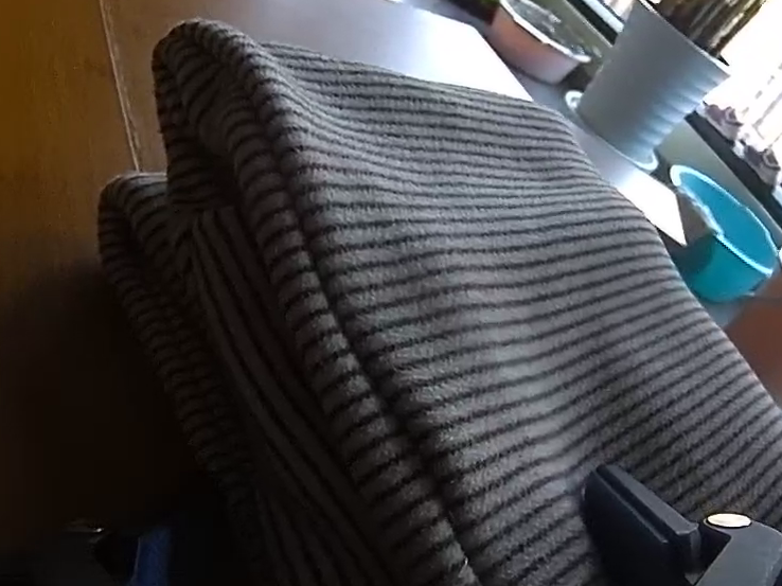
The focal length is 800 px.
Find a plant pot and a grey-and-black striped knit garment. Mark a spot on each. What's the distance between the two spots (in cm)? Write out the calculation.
Plant pot: at (655, 75), depth ≈ 189.2 cm
Grey-and-black striped knit garment: at (402, 315), depth ≈ 12.9 cm
Difference in the image plane ≈ 85.8 cm
Depth difference = 189.2 - 12.9 = 176.3 cm
Straight-line distance = sqrt(difference in the image plane^2 + depth difference^2) = sqrt(85.8^2 + 176.3^2) = 196.1 cm
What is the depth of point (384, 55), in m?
0.416
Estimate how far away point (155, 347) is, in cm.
17.6
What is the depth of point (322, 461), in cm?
12.4
